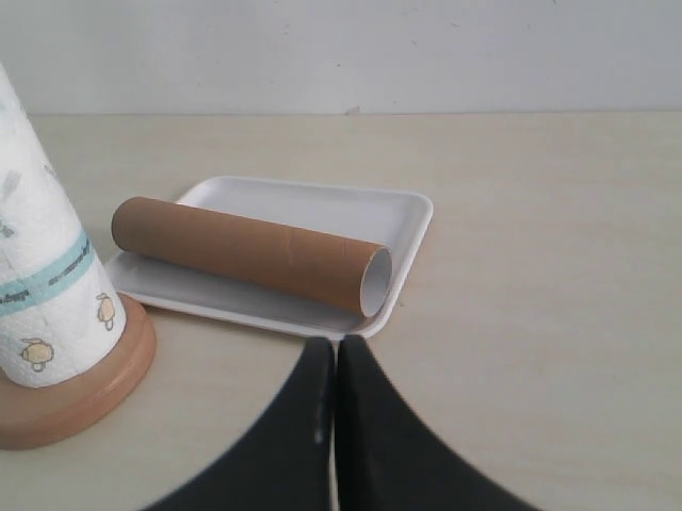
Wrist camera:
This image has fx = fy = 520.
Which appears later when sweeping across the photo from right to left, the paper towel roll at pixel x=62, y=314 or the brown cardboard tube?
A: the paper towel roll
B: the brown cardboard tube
A
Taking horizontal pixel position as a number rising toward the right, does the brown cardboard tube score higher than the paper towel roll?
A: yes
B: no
A
